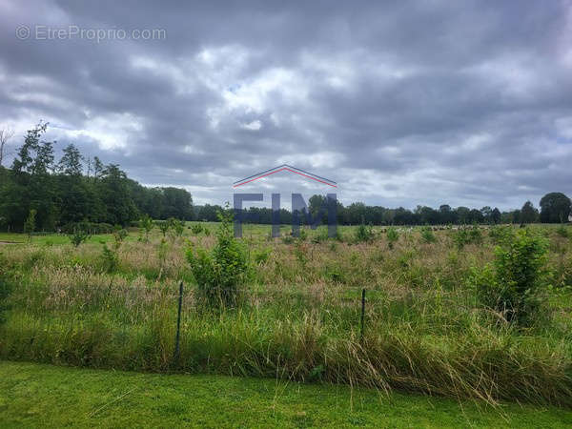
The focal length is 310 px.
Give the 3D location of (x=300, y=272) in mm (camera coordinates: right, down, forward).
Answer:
(418, 1631, 8844)

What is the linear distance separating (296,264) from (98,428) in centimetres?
723

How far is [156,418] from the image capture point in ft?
9.24

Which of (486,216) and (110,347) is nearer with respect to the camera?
(110,347)

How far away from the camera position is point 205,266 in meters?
5.62

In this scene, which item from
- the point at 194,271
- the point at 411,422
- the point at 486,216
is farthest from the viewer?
the point at 486,216

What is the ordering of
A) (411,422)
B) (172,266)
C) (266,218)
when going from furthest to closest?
(266,218), (172,266), (411,422)

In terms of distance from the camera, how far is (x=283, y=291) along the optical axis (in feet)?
16.4

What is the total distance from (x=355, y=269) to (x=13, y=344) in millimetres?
7744

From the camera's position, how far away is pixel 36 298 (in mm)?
5059

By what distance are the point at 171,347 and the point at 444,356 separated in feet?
10.2

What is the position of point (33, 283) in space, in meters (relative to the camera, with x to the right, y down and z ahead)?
(-4.41, 1.21, 5.46)

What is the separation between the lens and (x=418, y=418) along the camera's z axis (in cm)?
292

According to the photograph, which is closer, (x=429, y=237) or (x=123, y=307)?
(x=123, y=307)

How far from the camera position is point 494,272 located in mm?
5051

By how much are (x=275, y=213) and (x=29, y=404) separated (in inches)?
717

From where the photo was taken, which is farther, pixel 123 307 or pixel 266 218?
pixel 266 218

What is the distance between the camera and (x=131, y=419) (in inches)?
110

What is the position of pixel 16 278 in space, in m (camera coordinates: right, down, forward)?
(-4.82, 1.15, 5.59)

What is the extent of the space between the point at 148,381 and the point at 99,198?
5524 centimetres

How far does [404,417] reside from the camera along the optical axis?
2924mm

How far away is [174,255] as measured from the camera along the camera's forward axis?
455 inches

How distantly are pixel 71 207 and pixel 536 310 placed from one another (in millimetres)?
54190
